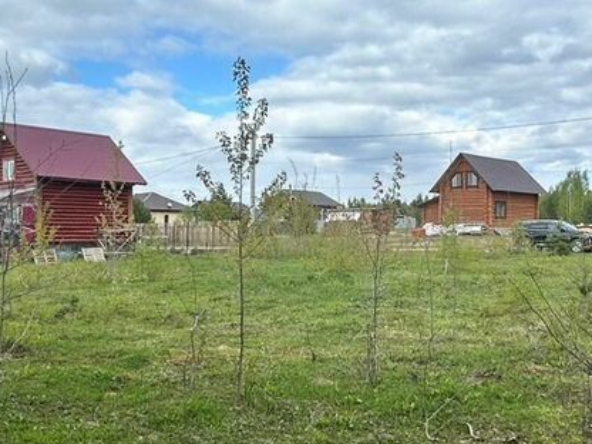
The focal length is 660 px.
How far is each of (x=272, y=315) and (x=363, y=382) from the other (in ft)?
10.9

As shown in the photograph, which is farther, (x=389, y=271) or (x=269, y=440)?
(x=389, y=271)

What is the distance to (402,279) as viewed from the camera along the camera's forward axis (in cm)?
1150

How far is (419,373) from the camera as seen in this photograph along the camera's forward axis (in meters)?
5.11

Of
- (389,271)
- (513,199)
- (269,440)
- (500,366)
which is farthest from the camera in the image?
(513,199)

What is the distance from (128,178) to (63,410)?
15256 mm

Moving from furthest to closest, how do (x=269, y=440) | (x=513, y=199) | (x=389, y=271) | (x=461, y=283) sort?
(x=513, y=199)
(x=389, y=271)
(x=461, y=283)
(x=269, y=440)

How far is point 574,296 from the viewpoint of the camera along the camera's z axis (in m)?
6.58

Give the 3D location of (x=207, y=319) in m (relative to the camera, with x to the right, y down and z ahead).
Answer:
(-1.02, 1.17, 8.00)

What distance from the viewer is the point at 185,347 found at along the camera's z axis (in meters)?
6.38

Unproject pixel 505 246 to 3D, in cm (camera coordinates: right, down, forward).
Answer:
(511, 59, 1540)

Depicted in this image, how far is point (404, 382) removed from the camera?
4.87 metres

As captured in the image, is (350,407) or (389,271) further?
(389,271)

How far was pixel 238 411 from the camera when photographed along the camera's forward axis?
14.0 feet

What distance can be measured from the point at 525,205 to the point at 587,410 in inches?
1214

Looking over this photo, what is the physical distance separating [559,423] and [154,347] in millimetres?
3860

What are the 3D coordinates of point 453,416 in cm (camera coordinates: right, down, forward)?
(101, 121, 405)

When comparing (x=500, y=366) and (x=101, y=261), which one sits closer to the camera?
(x=500, y=366)

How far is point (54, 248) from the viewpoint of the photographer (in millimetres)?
15823

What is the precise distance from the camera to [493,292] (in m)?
9.66

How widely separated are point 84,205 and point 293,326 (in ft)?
43.0

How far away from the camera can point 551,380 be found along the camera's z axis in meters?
4.77

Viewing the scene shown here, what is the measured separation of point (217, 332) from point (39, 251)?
5.09 metres
